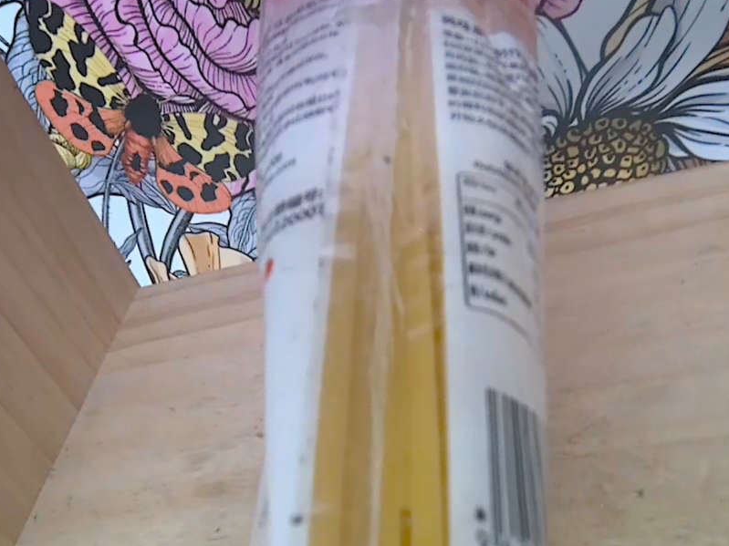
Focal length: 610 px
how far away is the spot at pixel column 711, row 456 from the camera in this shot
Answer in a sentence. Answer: Along the camera's viewing axis, the spot at pixel column 711, row 456 is 13.9 centimetres out.
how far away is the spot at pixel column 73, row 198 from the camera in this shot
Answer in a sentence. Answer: Along the camera's viewing axis, the spot at pixel column 73, row 198 is 24.8 centimetres out.
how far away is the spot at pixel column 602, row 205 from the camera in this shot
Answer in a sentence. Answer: Along the camera's viewing axis, the spot at pixel column 602, row 205 is 23.0 centimetres out.
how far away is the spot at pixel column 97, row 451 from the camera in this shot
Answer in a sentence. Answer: Along the camera's viewing axis, the spot at pixel column 97, row 451 is 20.1 centimetres out.
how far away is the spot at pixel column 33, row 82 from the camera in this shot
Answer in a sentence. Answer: Along the camera's viewing axis, the spot at pixel column 33, row 82 is 44.8 centimetres out.
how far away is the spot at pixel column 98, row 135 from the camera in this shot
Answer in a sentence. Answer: Along the camera's viewing axis, the spot at pixel column 98, row 135 is 46.1 centimetres out.
